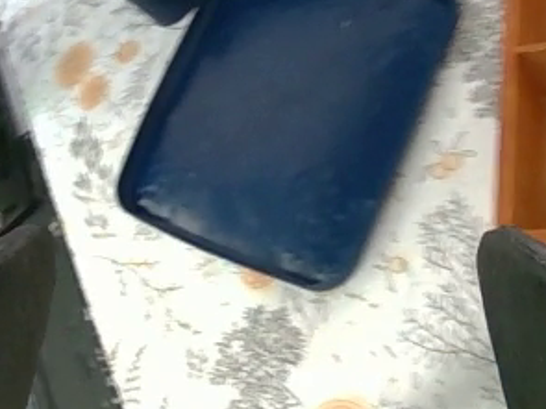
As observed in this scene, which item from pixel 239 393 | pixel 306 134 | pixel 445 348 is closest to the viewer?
pixel 445 348

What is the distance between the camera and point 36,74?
629mm

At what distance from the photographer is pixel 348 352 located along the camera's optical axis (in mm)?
399

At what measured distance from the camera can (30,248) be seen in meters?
0.14

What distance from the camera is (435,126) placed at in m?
0.41

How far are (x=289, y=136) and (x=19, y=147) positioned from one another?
0.805ft

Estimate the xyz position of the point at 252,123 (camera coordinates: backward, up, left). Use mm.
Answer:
(-482, 50, 12)

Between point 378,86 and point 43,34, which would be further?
point 43,34

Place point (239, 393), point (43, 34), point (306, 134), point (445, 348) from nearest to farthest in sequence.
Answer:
point (445, 348)
point (239, 393)
point (306, 134)
point (43, 34)

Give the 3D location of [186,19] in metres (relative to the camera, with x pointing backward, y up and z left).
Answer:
(-0.551, 0.129, 0.061)

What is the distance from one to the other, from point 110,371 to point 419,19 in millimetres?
271

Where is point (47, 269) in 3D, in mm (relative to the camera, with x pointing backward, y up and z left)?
(-147, -12, 41)

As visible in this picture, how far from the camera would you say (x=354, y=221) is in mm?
418

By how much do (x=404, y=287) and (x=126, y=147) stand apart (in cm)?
23.2

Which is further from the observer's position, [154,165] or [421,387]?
[154,165]

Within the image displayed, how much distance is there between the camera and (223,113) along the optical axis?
497 millimetres

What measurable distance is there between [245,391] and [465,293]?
0.13 metres

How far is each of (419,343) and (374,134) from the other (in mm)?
114

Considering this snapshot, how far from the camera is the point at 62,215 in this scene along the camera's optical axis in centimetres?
55.1

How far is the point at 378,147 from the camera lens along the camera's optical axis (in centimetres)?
42.6

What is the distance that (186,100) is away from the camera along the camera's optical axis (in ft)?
1.71

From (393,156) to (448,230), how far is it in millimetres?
52

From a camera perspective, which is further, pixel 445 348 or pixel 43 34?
pixel 43 34
